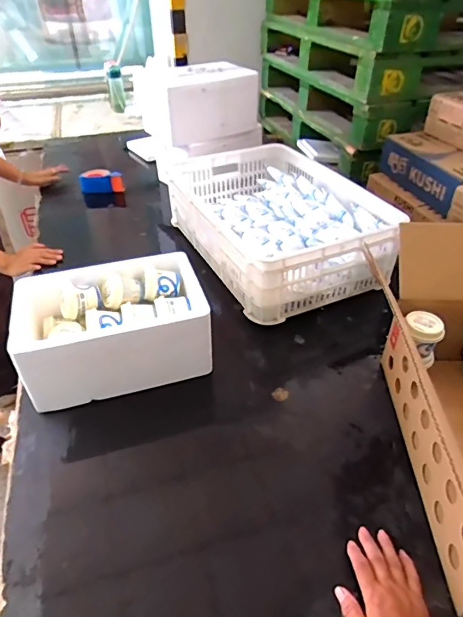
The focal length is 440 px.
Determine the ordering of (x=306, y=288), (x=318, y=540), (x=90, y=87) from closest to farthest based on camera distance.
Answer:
(x=318, y=540) → (x=306, y=288) → (x=90, y=87)

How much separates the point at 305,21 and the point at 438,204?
0.95 metres

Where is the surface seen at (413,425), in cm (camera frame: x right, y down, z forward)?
(29.2, 18.8, 69.7)

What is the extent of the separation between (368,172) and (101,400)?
1267mm

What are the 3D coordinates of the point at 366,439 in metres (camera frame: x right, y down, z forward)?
(0.231, 0.224, 0.743)

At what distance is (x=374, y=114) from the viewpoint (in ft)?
4.72

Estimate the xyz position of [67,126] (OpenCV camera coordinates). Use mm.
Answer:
(-786, -875, 2103)

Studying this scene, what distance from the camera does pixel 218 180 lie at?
1.34m

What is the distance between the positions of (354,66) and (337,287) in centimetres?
91.5

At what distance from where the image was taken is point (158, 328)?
820 mm

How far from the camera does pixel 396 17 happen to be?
50.74 inches

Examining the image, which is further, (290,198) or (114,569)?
(290,198)

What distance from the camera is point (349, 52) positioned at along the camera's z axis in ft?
4.88

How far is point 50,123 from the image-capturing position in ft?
6.93

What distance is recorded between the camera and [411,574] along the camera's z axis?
56.6cm

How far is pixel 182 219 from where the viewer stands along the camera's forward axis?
1255mm

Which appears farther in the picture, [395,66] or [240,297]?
[395,66]

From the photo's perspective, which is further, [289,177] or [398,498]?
[289,177]

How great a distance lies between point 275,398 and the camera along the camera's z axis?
2.675 ft

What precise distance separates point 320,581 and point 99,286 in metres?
0.64

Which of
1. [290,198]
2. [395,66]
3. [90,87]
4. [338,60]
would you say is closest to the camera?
[290,198]

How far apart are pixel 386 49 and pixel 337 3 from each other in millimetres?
324

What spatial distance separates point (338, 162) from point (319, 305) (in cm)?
82.2
